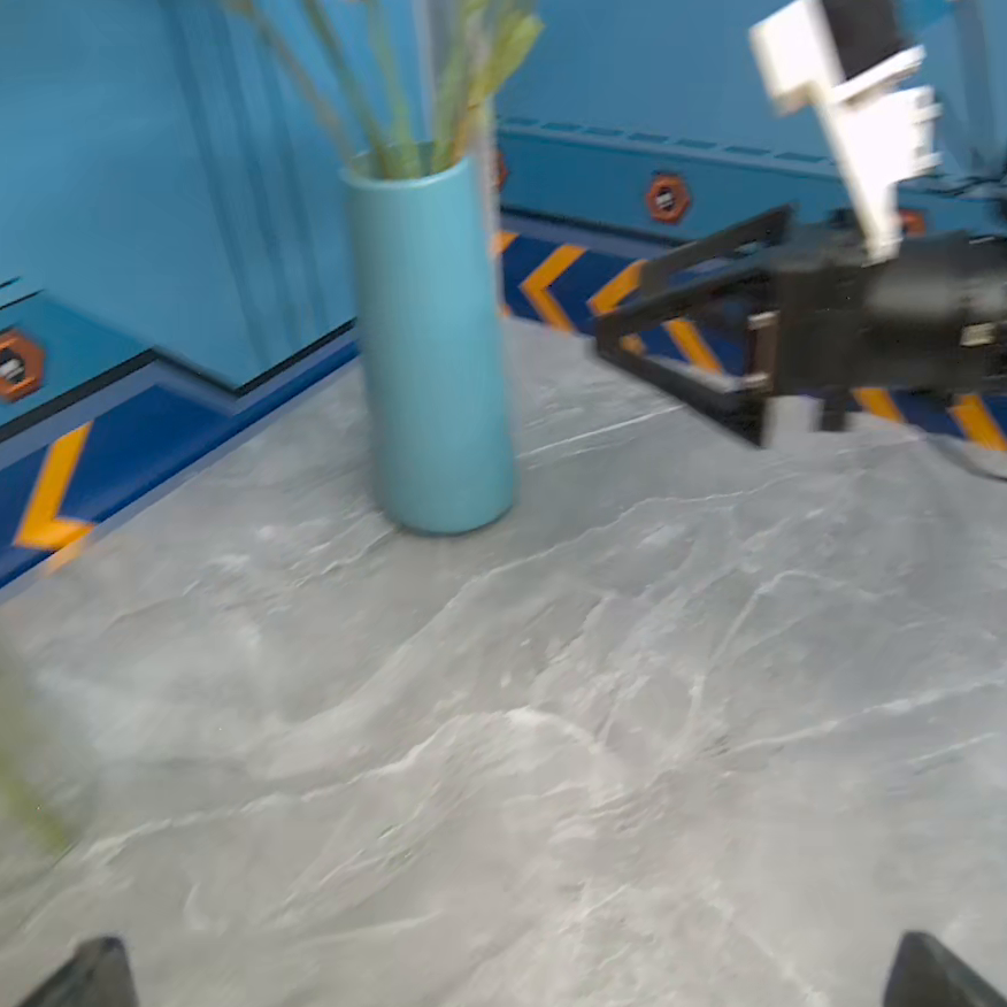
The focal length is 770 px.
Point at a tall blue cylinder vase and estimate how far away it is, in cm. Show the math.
Location: (429, 314)
Endpoints: (415, 180), (448, 534)
Apparent size = √((448 − 415)² + (534 − 180)²) = 356 px
Physical size ≈ 20.7 cm
Distance = focal length × physical size / apparent size = 770 × 20.7 / 356 = 44.8 cm
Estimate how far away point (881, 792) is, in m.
0.375
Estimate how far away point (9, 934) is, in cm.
34.7
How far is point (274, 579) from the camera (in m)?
0.506
